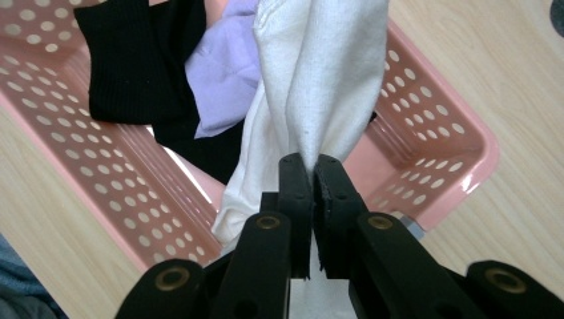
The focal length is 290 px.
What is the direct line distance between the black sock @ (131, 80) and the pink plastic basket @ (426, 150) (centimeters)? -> 24.4
